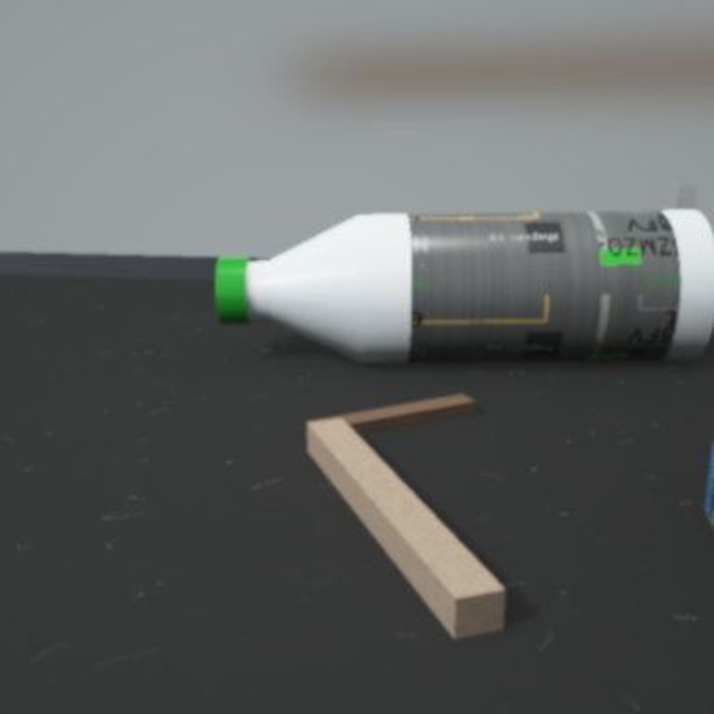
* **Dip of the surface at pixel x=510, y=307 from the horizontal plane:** 89 degrees
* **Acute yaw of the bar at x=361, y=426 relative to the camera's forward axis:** 64 degrees
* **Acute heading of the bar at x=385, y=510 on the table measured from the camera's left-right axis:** 70 degrees
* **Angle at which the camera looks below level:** 17 degrees
